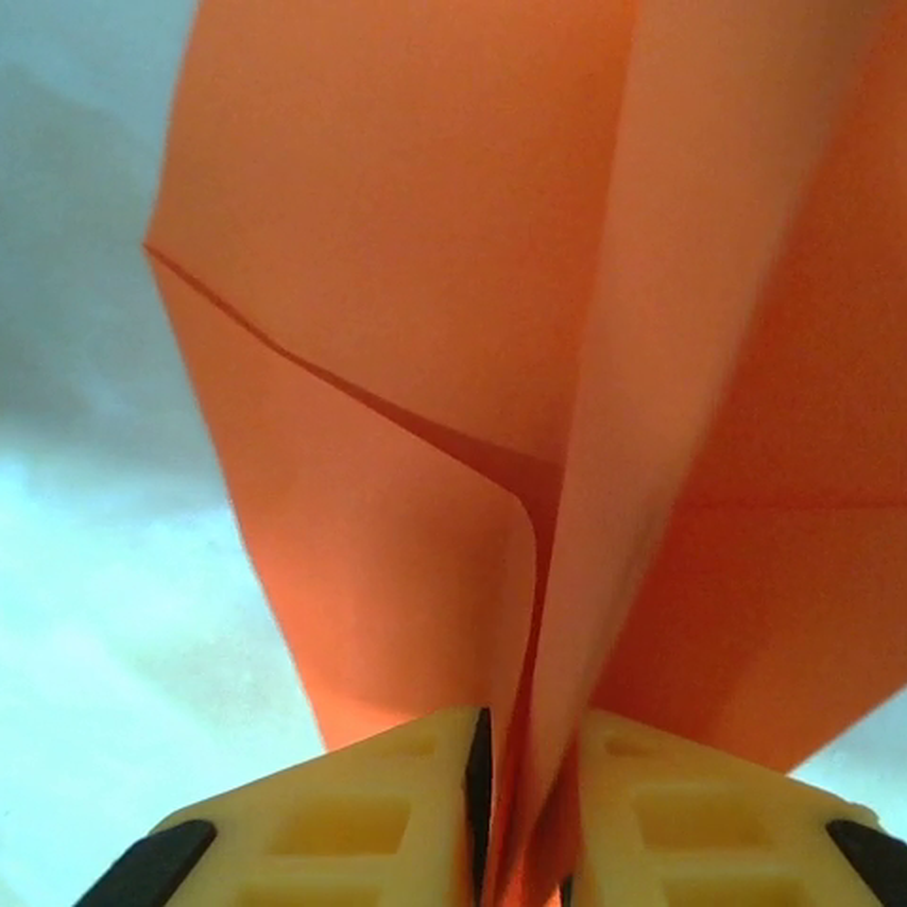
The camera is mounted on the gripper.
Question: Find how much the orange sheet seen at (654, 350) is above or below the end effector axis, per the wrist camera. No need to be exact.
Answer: up 5 centimetres

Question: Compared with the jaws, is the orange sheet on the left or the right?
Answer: right

